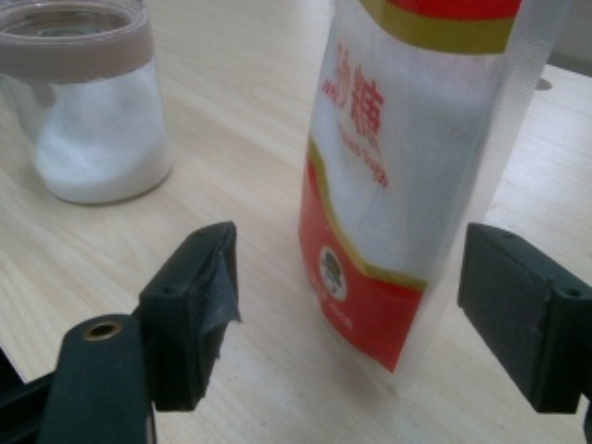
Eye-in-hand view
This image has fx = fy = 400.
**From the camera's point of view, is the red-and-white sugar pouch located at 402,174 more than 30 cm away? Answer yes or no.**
No.

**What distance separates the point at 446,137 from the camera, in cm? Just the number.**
9.4

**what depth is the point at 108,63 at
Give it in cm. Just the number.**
19.5

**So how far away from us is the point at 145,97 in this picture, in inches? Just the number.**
8.8

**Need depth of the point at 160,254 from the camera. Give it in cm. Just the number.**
21.6

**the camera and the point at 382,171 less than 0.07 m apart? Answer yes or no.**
No.

